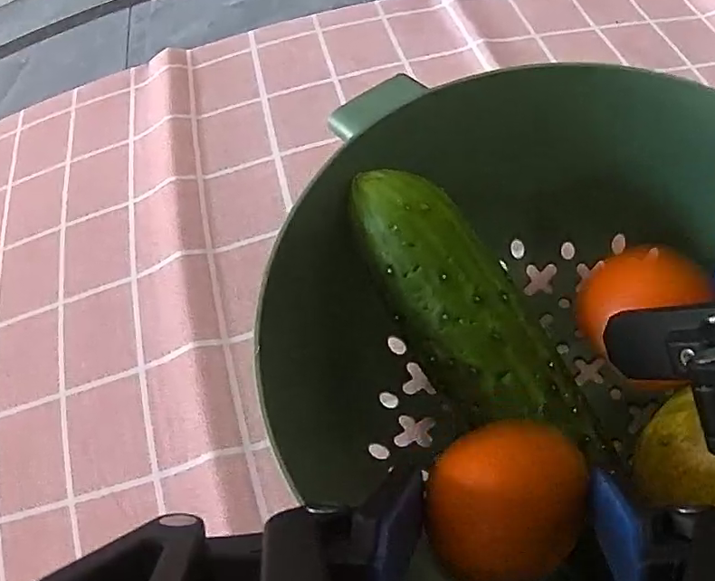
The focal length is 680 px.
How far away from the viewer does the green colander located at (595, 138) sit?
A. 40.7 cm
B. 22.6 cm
B
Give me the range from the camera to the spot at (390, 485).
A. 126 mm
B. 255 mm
A
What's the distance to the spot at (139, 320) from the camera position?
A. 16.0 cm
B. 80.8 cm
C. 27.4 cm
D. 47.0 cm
C
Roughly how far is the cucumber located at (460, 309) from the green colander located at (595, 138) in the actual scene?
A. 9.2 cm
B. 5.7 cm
A
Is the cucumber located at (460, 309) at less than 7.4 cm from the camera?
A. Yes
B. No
B
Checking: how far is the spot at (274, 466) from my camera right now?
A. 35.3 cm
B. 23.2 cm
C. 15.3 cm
B
